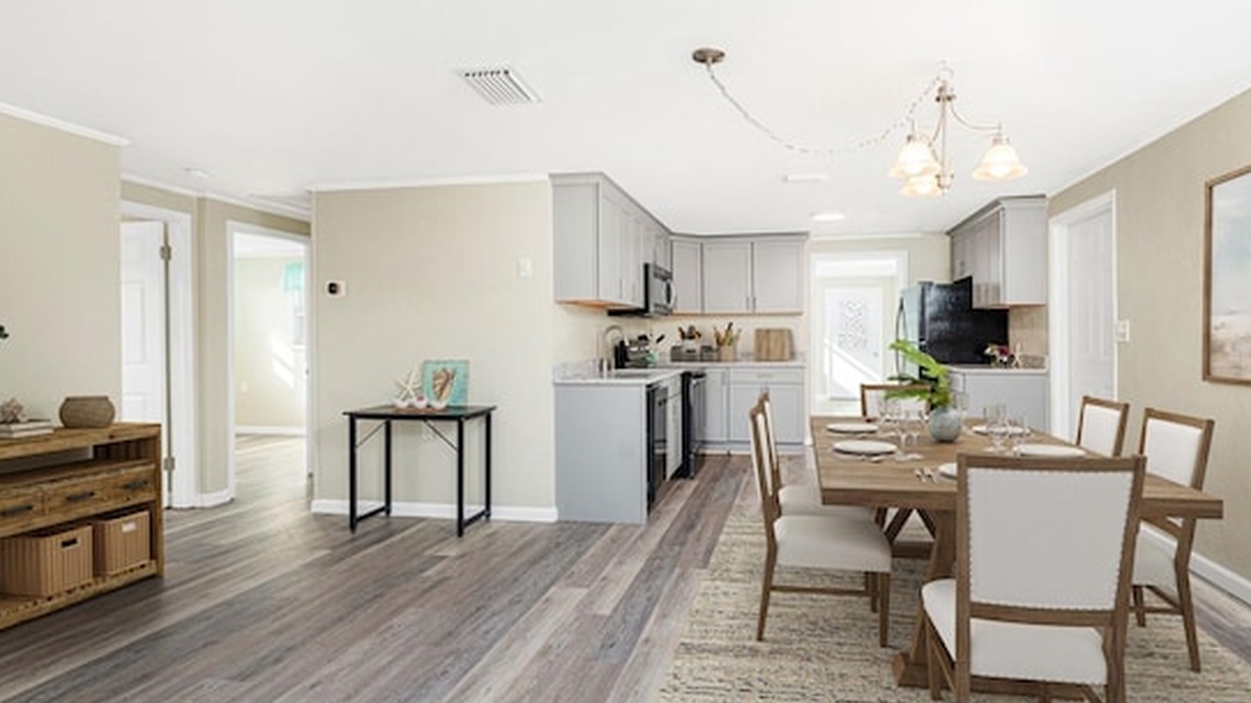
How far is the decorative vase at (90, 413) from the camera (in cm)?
297.7
